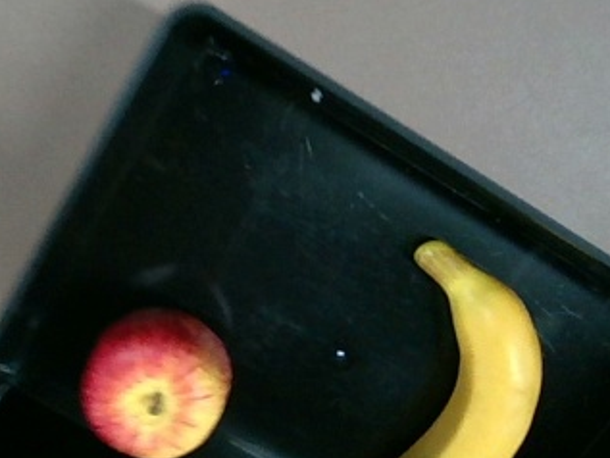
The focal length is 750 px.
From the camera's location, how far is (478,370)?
0.39 meters

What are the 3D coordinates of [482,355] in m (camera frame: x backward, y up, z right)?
(-0.385, -0.063, 0.087)

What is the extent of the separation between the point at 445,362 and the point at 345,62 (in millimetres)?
171

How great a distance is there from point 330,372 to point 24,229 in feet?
0.60

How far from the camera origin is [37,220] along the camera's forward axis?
0.38 m

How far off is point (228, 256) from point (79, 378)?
110 mm

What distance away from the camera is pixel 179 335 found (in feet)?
1.14

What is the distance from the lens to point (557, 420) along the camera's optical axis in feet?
1.42

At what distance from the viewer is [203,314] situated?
403 millimetres

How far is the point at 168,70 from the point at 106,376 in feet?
0.50

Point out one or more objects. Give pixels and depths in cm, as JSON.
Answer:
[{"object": "box", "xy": [172, 151], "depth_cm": 38.1}]

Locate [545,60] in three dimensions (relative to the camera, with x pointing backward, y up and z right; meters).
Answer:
(-0.386, 0.083, 0.118)

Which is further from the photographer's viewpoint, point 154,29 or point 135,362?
point 154,29

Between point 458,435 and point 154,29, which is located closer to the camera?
point 154,29

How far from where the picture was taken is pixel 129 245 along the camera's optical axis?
39.0 cm

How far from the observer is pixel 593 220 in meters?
0.41

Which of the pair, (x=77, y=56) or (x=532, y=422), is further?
(x=532, y=422)

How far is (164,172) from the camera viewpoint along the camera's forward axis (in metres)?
0.38
